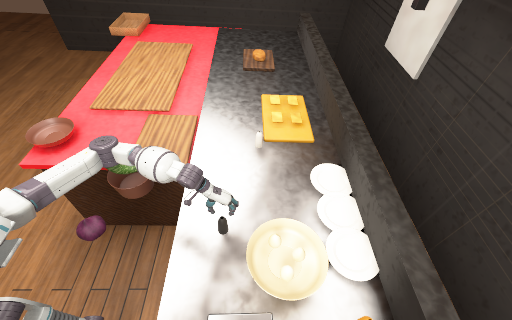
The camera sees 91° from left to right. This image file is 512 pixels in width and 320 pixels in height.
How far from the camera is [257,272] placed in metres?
1.10

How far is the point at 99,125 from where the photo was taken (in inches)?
72.66

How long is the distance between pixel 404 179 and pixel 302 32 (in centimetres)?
191.8

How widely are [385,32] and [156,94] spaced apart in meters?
2.70

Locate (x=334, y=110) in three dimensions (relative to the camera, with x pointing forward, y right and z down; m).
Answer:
(1.753, 0.549, -0.346)

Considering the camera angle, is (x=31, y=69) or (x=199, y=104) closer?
(x=199, y=104)

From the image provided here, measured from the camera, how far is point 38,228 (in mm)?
2191

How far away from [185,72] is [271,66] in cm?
83.2

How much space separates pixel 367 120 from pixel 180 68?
7.993 feet

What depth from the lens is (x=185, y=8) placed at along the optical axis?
4.00 metres

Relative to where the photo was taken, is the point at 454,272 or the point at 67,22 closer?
the point at 454,272

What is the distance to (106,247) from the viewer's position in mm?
2109

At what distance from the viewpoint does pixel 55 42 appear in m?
4.62

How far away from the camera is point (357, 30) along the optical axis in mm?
3708

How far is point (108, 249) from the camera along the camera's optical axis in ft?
6.88

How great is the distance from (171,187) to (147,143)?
36.4 centimetres

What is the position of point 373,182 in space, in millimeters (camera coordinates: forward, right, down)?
(1247, 585, 112)

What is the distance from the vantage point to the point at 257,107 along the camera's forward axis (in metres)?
1.98

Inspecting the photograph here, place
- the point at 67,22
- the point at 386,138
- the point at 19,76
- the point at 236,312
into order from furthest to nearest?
the point at 67,22 > the point at 19,76 > the point at 386,138 > the point at 236,312

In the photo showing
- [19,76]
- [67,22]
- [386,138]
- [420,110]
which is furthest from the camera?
[67,22]

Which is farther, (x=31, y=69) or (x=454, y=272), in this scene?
(x=31, y=69)

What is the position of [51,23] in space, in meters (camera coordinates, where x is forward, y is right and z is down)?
(5.193, -4.240, -2.830)

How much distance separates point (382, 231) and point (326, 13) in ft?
13.36
